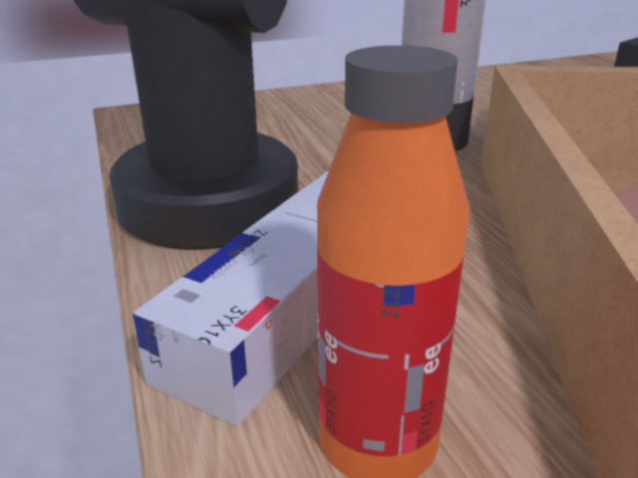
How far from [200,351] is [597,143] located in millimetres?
336

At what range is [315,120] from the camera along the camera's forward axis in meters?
0.55

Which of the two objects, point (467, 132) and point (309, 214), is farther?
point (467, 132)

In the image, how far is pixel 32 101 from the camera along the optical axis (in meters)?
3.38

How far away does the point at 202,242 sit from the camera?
34.9 cm

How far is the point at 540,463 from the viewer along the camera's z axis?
0.731 ft

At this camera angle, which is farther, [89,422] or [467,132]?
[89,422]

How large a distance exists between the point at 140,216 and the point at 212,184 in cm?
4.6

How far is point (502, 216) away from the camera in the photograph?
38.3 centimetres

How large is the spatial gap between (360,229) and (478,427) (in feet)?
0.38

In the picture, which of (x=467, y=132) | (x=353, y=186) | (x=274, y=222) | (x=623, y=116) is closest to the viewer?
(x=353, y=186)

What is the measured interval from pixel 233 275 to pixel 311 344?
0.05 meters

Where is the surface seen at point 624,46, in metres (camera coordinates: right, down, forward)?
(0.258, -0.163, 0.513)

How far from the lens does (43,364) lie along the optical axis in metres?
1.50

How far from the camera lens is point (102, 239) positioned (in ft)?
6.68

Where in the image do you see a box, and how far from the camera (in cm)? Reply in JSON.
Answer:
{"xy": [237, 315], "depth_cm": 23.7}

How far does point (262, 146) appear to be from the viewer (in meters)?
0.40

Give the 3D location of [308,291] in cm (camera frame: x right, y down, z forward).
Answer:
(-0.5, 2.3, 26.4)
